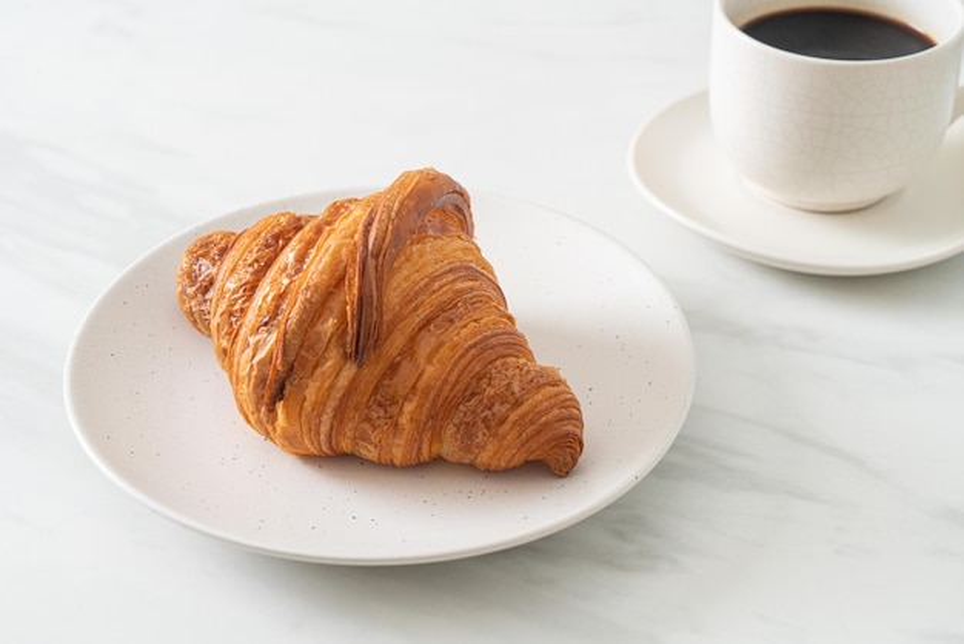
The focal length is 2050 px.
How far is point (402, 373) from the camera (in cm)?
65.8
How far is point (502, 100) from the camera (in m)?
0.92
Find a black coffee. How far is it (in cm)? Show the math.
Location: (838, 34)
Edges: (743, 26), (933, 42)
Apparent size = √((933 - 743)² + (42 - 26)²) = 191 px
True size ≈ 7.4 cm
Depth = focal length × true size / apparent size = 2050 × 7.4 / 191 = 79.4 cm
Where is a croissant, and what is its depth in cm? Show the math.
Location: (379, 336)
Edges: (188, 250), (579, 425)
Apparent size = √((579 - 188)² + (425 - 250)²) = 428 px
True size ≈ 13.8 cm
Depth = focal length × true size / apparent size = 2050 × 13.8 / 428 = 66.1 cm
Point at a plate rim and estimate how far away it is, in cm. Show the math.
Location: (367, 561)
Edges: (62, 385), (690, 409)
Apparent size = √((690 - 62)² + (409 - 385)²) = 628 px
True size ≈ 20.7 cm
Depth = focal length × true size / apparent size = 2050 × 20.7 / 628 = 67.6 cm
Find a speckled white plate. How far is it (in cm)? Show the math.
Location: (356, 501)
Edges: (79, 436), (693, 376)
Apparent size = √((693 - 79)² + (436 - 376)²) = 617 px
True size ≈ 20.6 cm
Depth = focal length × true size / apparent size = 2050 × 20.6 / 617 = 68.4 cm
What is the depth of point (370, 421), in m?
0.66
